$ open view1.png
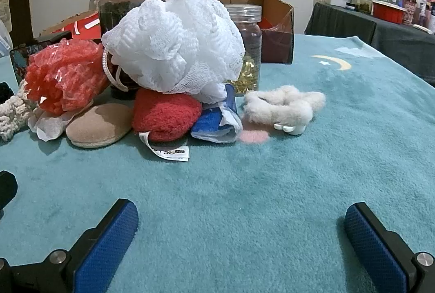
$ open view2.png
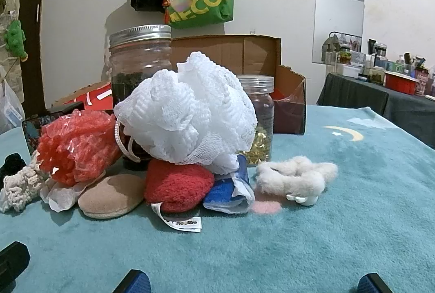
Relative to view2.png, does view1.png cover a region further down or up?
down

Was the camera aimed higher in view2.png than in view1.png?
yes

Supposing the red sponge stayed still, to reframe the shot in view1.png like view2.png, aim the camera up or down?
up

